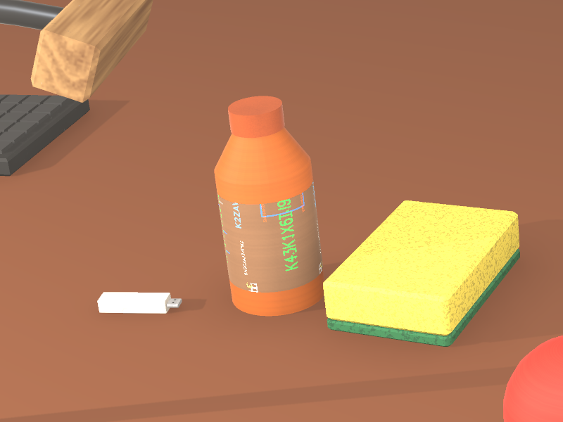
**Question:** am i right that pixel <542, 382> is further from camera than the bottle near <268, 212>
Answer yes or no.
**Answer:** No.

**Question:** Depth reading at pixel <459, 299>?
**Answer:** 81.2 cm.

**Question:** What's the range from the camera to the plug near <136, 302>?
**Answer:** 88.1 cm.

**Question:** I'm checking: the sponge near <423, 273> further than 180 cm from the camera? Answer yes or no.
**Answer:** No.

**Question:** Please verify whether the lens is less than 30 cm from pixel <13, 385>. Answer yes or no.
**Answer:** No.

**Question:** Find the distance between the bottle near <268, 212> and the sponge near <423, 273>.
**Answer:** 9.0 cm.

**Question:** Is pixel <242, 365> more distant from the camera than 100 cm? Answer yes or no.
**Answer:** No.

